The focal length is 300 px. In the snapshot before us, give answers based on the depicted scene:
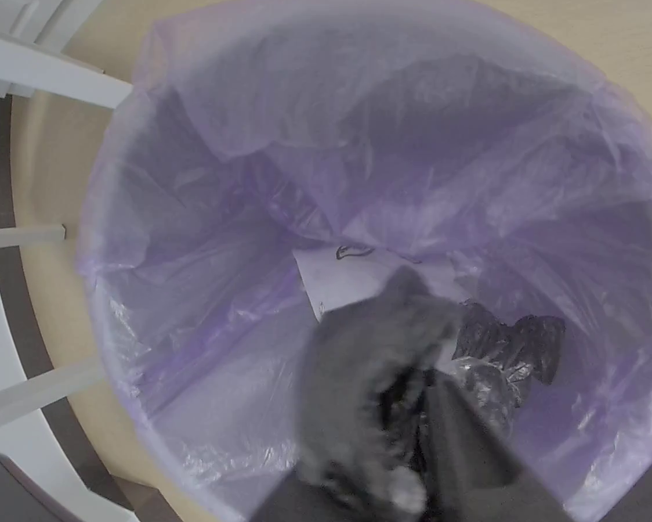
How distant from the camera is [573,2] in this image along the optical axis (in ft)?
0.597

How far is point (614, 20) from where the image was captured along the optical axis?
0.166 meters

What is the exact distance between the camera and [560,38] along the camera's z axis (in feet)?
0.660

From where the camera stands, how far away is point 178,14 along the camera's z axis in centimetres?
38.4

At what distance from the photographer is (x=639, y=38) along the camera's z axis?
6.19 inches

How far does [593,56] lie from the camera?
0.623ft
